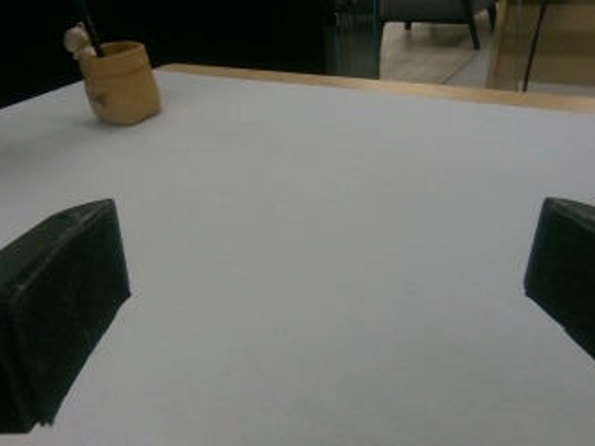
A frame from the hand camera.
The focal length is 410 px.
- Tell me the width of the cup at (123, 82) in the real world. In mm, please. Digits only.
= 78
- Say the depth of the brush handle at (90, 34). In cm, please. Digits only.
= 43.8
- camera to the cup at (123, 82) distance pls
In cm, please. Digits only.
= 44.0
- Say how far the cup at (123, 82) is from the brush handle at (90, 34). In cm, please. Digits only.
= 6.3
